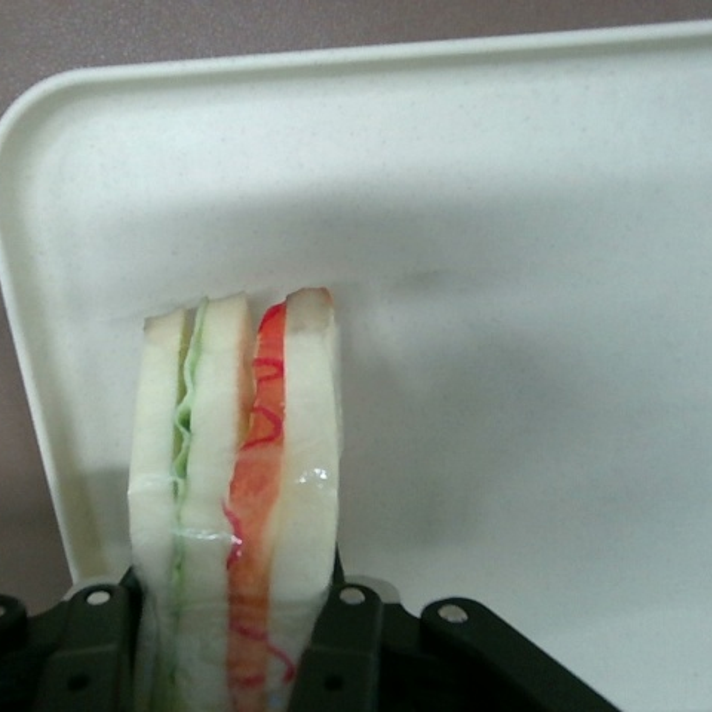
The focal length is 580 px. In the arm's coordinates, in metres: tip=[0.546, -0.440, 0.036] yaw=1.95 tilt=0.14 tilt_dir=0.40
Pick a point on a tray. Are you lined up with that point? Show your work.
Tray: pixel (525, 214)
Going straight down, the gripper lands at: (247, 547)
Offset right in the image ≈ 0.082 m
Offset up in the image ≈ 0.090 m
Image right, in the arm's axes = (cos(yaw), sin(yaw)) = (cos(1.95), sin(1.95)) = (-0.370, 0.929)
Image up, in the arm's axes = (-sin(yaw), cos(yaw)) = (-0.929, -0.370)
Move = offset right * image right + offset up * image up = 0.082 * (-0.370, 0.929) + 0.090 * (-0.929, -0.370) = (-0.114, 0.043) m
Target = tip + move = (0.546, -0.440) + (-0.114, 0.043) = (0.432, -0.397) m
Length of the move = sqrt((-0.114)^2 + 0.043^2) = 0.122 m
Lined up (within 0.02 m)? 0.122 >= 0.02, so no
